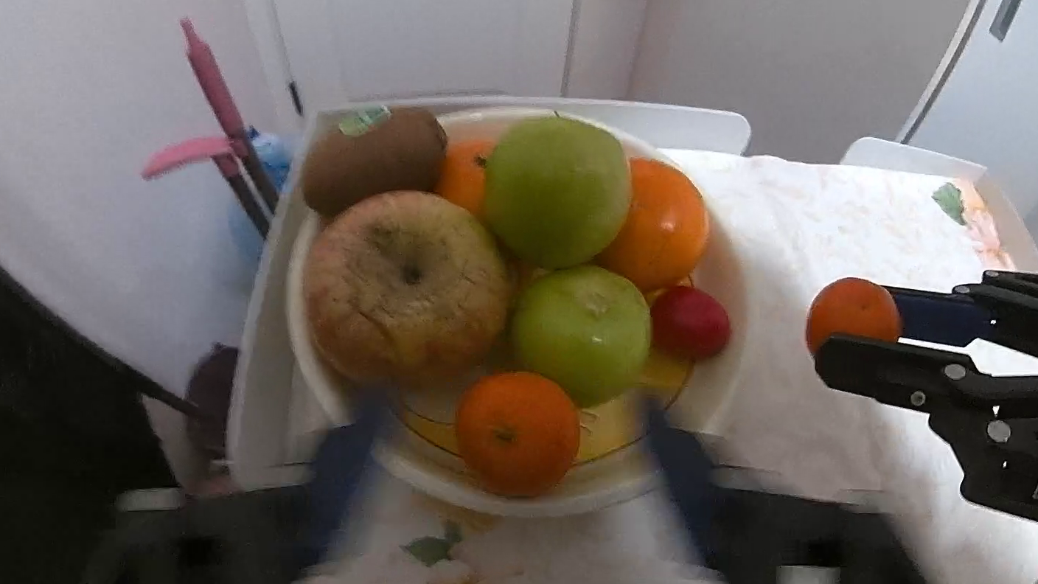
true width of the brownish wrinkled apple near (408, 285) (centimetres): 6.7
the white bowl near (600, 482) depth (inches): 5.4
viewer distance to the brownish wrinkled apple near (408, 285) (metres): 0.137
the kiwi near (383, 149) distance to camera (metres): 0.161
